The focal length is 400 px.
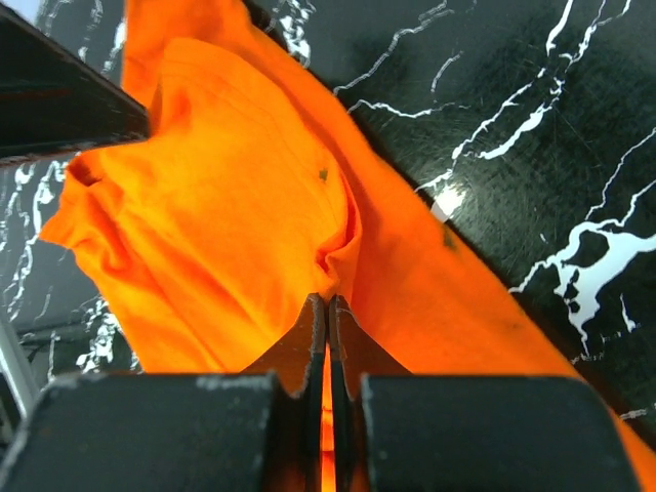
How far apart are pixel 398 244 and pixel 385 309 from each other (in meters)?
0.03

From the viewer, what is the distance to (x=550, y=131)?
138mm

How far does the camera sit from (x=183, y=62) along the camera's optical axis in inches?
7.92

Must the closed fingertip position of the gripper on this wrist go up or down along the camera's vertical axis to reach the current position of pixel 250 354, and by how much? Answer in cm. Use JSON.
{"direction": "down", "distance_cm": 3.3}

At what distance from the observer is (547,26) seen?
0.446ft

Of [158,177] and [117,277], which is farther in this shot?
[117,277]

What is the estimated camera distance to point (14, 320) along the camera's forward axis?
37.6cm

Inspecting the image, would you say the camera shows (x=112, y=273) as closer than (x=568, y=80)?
No

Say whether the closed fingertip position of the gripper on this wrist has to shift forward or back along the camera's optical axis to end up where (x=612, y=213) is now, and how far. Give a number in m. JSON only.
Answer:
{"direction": "back", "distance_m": 0.019}

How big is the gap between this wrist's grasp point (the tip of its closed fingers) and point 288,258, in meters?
0.04

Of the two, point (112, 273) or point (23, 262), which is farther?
point (23, 262)

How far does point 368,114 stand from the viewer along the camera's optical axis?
173 millimetres

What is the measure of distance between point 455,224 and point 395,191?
0.03m

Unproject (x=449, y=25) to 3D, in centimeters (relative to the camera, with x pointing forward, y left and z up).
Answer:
(15.3, -4.5, 8.7)

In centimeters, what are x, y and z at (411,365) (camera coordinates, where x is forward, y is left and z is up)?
(15.3, -3.0, -4.4)

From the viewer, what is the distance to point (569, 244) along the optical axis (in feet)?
0.45

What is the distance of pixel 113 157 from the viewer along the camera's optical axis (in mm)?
231

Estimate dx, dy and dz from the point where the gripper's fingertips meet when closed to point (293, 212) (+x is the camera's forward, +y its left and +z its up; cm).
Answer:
(3.1, 1.5, 3.6)

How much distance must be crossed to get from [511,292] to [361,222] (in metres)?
0.06

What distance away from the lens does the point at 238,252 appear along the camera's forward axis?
19.8cm

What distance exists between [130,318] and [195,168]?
0.11m

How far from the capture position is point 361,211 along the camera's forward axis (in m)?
0.16

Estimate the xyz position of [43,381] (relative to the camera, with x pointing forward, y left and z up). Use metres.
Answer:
(0.353, 0.257, -0.117)

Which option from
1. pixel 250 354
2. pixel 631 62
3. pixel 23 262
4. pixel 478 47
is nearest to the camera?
pixel 631 62

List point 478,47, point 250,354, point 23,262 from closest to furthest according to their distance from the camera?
point 478,47, point 250,354, point 23,262

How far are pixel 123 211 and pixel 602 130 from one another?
0.24 m

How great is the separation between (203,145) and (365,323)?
12.0cm
